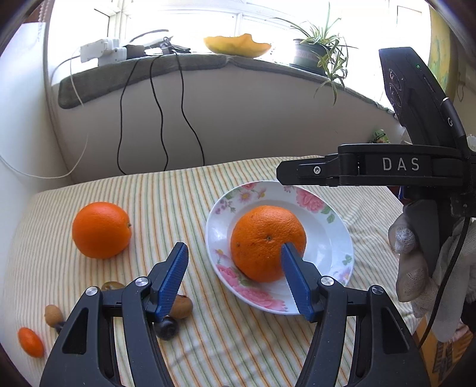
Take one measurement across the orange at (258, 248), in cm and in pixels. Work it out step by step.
Physical size ≈ 7.2 cm
Edge pixels: (240, 269), (292, 213)
Size in pixels = √((292 − 240)² + (269 − 213)²) = 76 px
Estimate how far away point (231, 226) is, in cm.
21.3
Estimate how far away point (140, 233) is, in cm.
20.5
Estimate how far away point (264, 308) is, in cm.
13.2
